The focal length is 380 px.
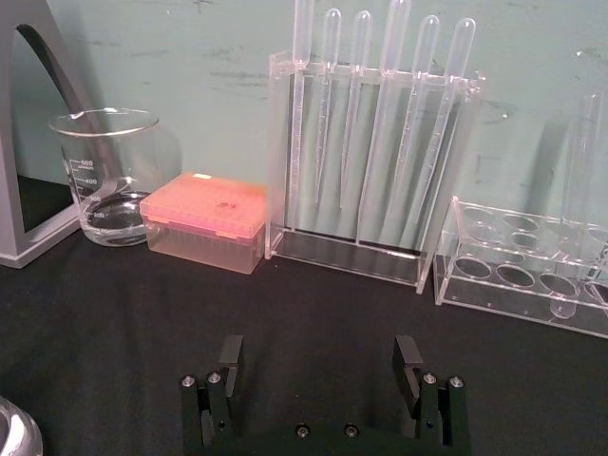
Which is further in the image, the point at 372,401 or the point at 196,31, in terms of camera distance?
the point at 196,31

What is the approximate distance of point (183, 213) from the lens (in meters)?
0.343

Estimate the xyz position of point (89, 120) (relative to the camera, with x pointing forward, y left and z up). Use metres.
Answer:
(0.372, 0.213, 0.108)

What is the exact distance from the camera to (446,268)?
0.323 metres

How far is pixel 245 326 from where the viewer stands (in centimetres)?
29.4

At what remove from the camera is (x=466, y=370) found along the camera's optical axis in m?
0.270

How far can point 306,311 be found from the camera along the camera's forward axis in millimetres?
313

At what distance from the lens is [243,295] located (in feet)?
1.067

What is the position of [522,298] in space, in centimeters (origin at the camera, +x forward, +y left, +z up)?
(32.2, -19.1, -6.1)

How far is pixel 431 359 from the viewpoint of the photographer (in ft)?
0.904

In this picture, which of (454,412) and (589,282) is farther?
(589,282)

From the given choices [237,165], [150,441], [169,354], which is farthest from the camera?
[237,165]

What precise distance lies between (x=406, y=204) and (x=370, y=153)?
0.065 metres

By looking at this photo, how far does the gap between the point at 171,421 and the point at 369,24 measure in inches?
12.83

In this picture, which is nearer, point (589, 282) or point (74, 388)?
point (74, 388)

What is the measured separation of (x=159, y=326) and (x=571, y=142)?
14.67 inches

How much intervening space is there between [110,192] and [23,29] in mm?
148

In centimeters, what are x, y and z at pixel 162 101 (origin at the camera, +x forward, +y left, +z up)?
(39.6, 14.8, 13.5)

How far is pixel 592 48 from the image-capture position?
281 mm

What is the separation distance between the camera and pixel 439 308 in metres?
0.323

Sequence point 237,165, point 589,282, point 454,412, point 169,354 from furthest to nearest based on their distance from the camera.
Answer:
point 237,165, point 589,282, point 169,354, point 454,412

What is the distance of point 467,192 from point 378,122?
11.2 centimetres

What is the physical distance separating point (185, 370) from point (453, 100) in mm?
289
